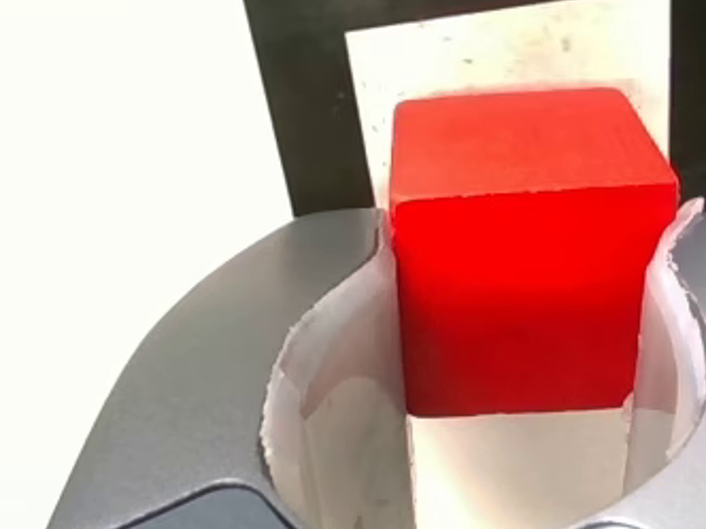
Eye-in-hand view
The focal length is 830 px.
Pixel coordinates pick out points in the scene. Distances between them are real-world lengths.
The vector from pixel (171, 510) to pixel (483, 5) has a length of 11.8 cm.
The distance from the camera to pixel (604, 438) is 20.4 cm.
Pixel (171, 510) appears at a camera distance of 7.2 cm.
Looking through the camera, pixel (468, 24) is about 15.9 cm away.
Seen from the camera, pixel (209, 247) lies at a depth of 18.7 cm.
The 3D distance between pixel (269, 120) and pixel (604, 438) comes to 11.3 cm.
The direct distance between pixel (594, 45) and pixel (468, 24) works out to 2.5 cm.
